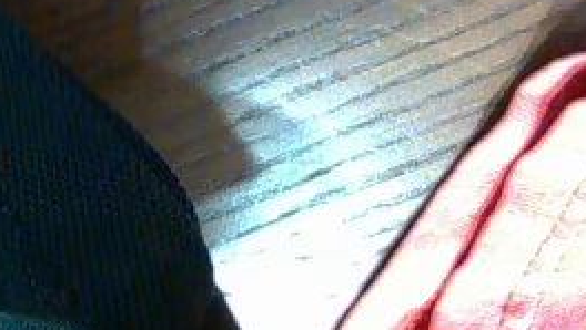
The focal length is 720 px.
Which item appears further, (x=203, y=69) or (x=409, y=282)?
(x=409, y=282)

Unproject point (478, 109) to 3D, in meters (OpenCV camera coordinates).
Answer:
(0.031, -0.010, 0.129)

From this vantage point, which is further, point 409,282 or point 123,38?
point 409,282

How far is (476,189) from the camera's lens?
0.135 m

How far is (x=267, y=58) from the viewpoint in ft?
0.384

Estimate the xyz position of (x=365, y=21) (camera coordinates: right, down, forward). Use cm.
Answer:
(1.1, -2.3, 11.7)

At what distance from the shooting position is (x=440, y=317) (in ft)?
0.482

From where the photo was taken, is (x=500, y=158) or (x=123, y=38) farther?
(x=500, y=158)

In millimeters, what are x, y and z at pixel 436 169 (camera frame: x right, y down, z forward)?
(24, 0, 134)

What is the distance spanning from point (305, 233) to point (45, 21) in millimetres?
61

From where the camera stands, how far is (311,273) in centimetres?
14.1

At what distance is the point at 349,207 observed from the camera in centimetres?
13.5

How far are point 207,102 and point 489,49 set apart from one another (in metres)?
0.047

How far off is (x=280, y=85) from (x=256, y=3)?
0.049 feet

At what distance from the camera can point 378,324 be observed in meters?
0.148

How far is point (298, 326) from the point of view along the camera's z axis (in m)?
0.147

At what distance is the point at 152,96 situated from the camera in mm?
117

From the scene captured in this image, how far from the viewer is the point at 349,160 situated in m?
0.130

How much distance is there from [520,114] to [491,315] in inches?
1.65

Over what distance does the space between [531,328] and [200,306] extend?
87 millimetres
